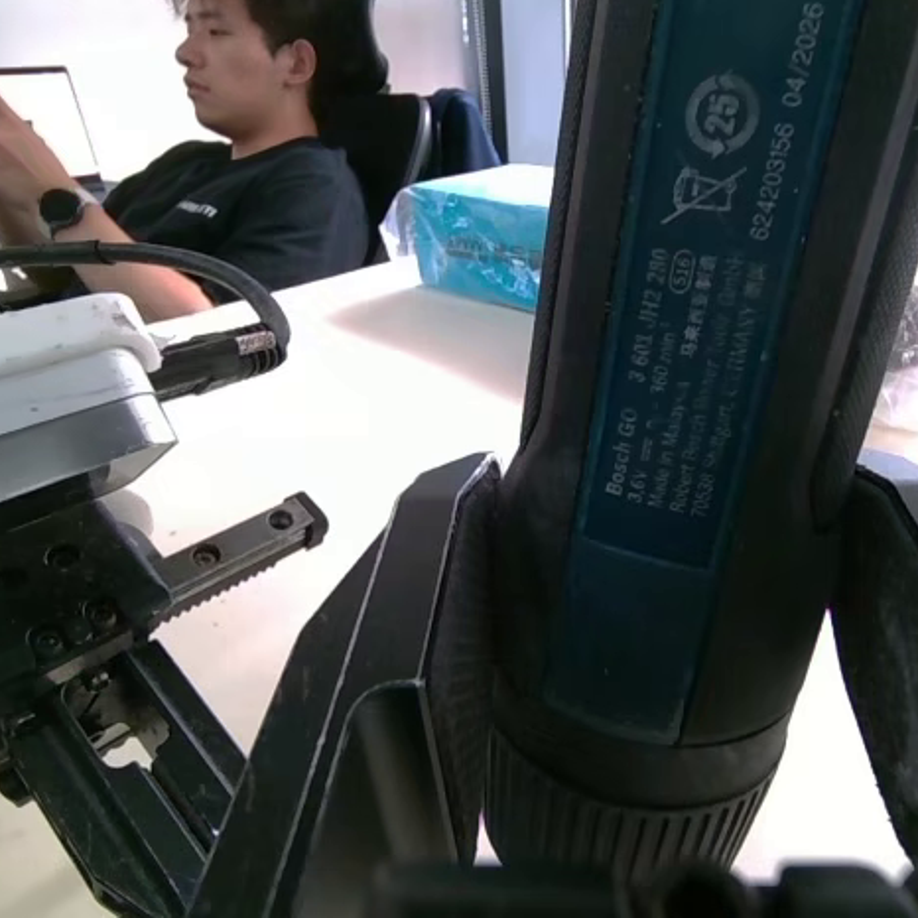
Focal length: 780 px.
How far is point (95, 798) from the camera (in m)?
0.129
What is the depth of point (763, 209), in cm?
6.3
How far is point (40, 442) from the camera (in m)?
0.121
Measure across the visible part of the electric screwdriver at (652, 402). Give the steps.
Physical span ≈ 3.2 cm
Opposite edges: (529, 383), (864, 436)
Span in pixels = √((864 - 529)² + (436 - 383)²) = 339 px
